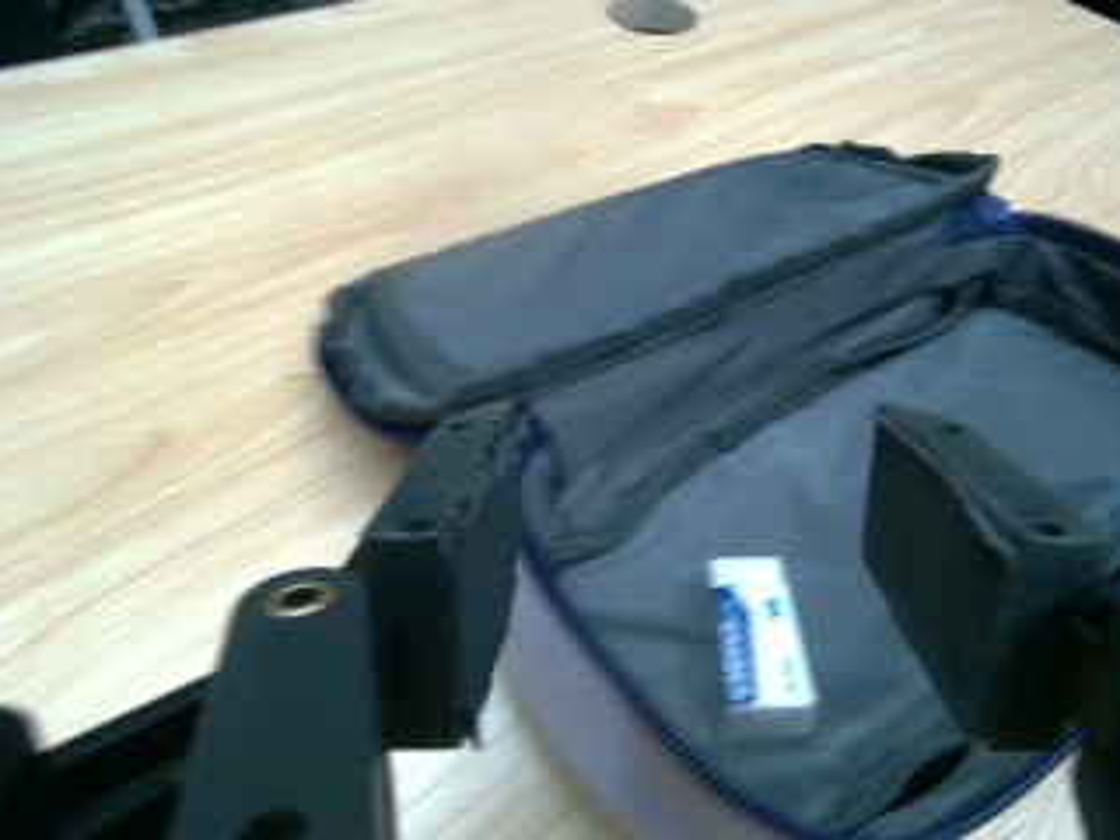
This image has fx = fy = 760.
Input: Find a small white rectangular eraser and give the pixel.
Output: 761,638
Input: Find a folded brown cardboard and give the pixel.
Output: not in view
